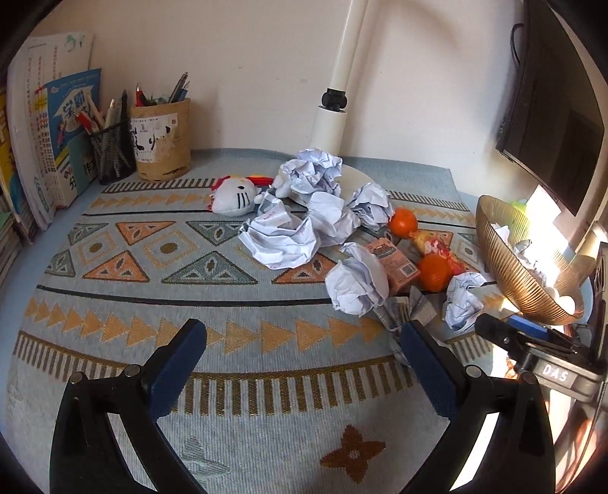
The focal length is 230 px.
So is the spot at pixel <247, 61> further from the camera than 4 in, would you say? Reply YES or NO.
YES
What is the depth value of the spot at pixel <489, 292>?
Maybe 9.3 in.
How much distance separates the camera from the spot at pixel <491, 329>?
I'd say 5.1 in.
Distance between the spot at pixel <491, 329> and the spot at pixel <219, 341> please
Best guess: 8.3 in.
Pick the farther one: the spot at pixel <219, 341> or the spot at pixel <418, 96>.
The spot at pixel <418, 96> is the more distant one.
